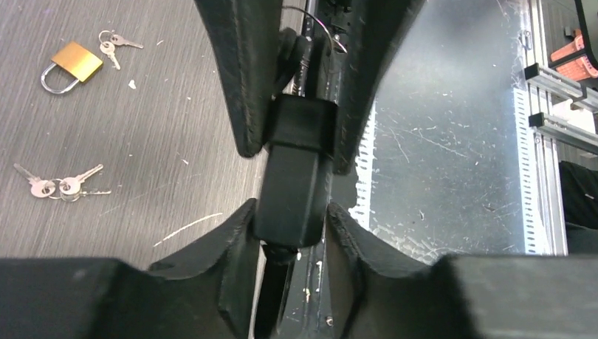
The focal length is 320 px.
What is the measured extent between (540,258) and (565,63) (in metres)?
1.617

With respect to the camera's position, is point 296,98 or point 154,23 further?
point 154,23

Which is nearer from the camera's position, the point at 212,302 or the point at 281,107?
the point at 212,302

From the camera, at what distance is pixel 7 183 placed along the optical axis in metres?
0.297

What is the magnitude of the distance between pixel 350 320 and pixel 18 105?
38.7 centimetres

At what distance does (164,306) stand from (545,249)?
73.7 cm

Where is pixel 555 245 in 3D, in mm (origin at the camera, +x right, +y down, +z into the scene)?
(488, 145, 605)

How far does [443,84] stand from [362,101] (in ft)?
1.840

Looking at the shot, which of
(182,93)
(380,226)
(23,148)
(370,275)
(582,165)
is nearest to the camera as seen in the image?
(370,275)

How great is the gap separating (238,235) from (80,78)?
33.5 centimetres

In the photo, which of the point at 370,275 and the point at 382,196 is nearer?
the point at 370,275

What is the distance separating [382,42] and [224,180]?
33.2 cm

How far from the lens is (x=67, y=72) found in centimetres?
33.3

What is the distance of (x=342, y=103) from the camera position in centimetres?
8.3

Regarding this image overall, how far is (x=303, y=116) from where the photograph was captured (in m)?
0.099

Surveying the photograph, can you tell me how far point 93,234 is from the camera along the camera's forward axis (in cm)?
31.6

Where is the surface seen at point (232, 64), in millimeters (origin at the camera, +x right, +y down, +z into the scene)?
(-16, -26, 79)

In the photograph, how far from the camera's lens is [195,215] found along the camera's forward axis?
0.359 m

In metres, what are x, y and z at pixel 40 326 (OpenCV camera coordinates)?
(-0.025, 0.015, 0.030)

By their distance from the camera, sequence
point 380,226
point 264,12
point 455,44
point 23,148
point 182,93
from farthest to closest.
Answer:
point 455,44, point 380,226, point 182,93, point 23,148, point 264,12

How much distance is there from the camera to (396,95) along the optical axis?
0.517 m

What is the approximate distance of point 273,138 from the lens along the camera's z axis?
3.85 inches

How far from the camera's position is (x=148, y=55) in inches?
14.68
